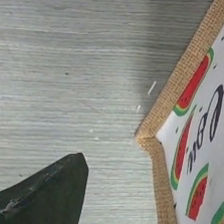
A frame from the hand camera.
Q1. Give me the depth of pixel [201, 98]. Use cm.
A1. 20.9 centimeters.

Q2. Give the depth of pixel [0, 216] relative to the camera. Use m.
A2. 0.092 meters.

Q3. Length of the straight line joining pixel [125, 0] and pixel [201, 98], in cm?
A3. 7.8 centimeters.

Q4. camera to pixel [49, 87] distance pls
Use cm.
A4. 26.4 centimeters.

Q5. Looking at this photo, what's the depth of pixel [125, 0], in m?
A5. 0.240 meters.

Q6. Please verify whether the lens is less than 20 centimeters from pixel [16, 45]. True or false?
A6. False.

